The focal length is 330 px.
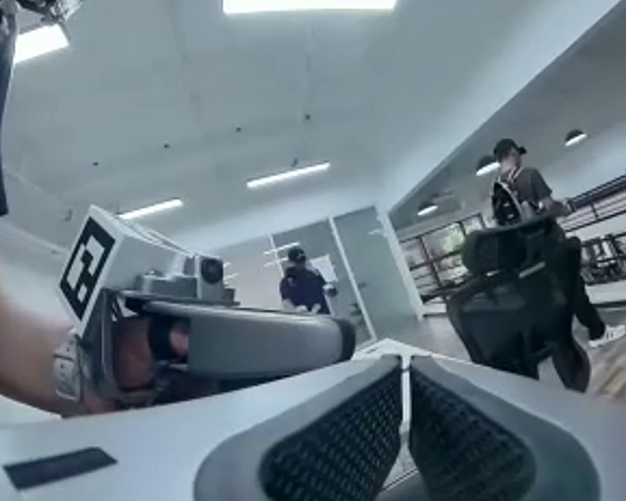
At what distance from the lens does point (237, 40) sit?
2831 mm

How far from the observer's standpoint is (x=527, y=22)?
76.27 inches

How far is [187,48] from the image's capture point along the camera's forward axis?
2814 mm

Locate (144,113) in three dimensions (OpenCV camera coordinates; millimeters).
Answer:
(-2006, -1485, 3559)

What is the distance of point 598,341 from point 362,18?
351.3cm

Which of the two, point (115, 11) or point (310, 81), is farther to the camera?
point (310, 81)

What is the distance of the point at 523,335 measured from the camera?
3.010ft

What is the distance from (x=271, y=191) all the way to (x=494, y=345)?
5.103 m

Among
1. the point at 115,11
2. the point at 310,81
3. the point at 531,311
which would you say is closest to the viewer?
the point at 531,311

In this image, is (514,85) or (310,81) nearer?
(514,85)

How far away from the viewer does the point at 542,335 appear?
0.921 meters

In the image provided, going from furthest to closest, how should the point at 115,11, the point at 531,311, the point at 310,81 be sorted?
the point at 310,81 > the point at 115,11 > the point at 531,311

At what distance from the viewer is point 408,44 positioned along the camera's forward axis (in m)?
3.192

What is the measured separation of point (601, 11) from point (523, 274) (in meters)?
2.155

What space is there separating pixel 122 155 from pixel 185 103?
1306mm

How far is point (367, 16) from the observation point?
2742 millimetres

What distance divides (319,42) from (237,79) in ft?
3.238

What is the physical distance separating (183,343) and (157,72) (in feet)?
12.102

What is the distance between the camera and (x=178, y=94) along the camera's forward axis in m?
3.397

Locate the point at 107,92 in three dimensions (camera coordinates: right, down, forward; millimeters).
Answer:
(-2206, -1524, 3063)

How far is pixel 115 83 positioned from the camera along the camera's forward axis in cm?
298.9

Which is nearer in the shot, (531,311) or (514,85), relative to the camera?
(531,311)

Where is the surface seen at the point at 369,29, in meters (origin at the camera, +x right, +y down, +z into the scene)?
(0.487, -2.281, 2.911)
